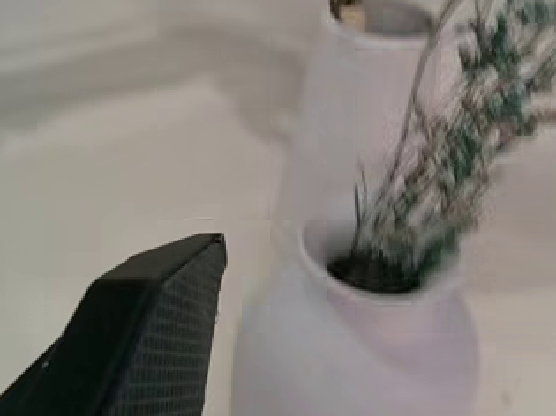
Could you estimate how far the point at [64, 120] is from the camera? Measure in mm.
around 489 millimetres

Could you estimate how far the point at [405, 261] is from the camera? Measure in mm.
around 206 millimetres

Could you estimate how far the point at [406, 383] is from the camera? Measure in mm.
around 189 millimetres

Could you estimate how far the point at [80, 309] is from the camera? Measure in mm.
around 76 millimetres

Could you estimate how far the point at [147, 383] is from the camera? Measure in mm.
around 73 millimetres

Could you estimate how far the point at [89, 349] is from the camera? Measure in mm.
around 70 millimetres

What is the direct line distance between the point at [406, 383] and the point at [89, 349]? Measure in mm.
around 135 millimetres

